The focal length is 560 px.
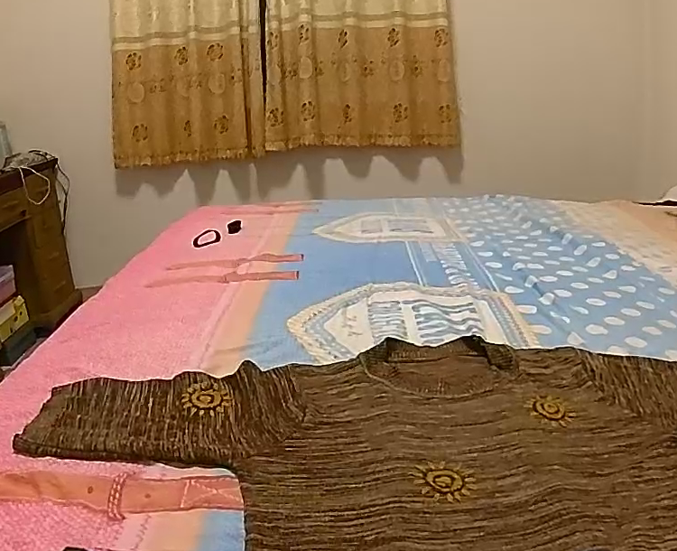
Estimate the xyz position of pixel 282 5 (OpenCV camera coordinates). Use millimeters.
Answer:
(-233, -1197, 2230)

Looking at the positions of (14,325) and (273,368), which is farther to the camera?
(14,325)

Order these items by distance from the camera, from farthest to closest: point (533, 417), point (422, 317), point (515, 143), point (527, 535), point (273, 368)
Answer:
point (515, 143)
point (422, 317)
point (273, 368)
point (533, 417)
point (527, 535)

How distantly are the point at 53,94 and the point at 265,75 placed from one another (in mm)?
1030

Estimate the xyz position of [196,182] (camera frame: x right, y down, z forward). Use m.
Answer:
(-0.652, -0.451, 2.515)

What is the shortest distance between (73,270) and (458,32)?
2158 millimetres

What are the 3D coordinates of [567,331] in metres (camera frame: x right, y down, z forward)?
(0.321, 0.068, 0.732)

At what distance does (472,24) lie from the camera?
2314 mm

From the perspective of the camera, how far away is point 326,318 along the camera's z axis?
0.795 m

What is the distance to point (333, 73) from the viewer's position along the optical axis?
7.647ft

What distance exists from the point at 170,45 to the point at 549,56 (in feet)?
5.557

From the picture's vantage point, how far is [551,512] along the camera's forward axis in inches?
15.24

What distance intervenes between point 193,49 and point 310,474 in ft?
7.380

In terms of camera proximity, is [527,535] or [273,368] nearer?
[527,535]

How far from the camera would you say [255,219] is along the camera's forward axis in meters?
1.489

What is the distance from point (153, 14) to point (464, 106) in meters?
1.449

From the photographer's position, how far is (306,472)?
0.458 meters

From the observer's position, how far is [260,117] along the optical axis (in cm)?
235.4

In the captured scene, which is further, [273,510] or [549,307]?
[549,307]

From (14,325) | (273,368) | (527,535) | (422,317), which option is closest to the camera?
(527,535)

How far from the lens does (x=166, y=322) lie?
31.58 inches

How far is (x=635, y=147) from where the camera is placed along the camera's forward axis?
2.454m

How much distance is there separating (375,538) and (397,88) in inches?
88.32
